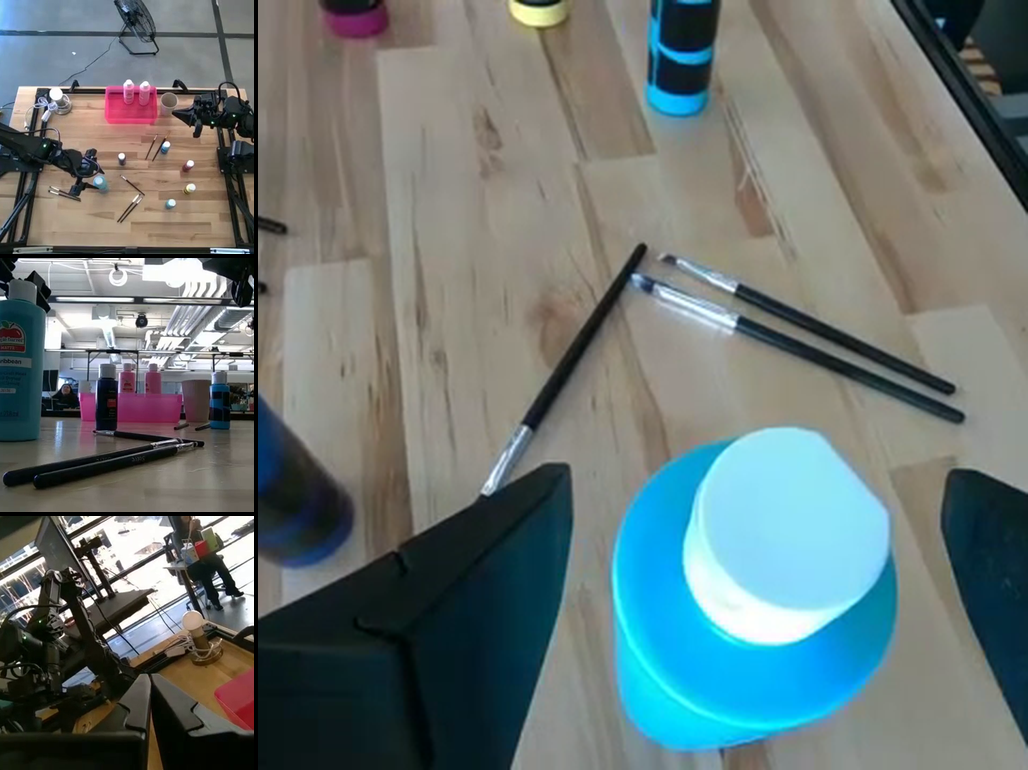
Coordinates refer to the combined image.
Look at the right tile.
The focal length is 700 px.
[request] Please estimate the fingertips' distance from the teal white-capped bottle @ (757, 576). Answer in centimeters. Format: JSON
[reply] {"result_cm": 2.0}
